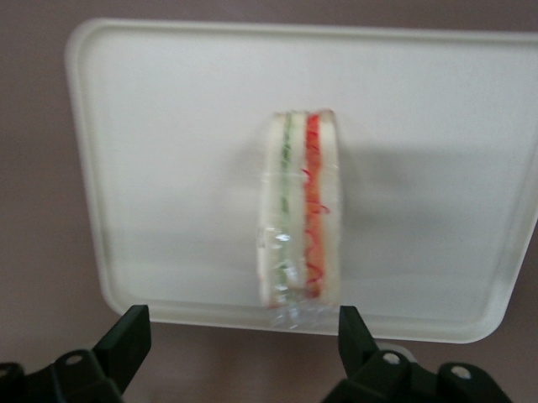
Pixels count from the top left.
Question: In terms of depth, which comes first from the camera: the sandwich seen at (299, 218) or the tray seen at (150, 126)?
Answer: the sandwich

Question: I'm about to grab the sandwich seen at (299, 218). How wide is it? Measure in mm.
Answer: 50mm

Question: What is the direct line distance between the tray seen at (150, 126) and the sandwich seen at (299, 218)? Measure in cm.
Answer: 15.5cm

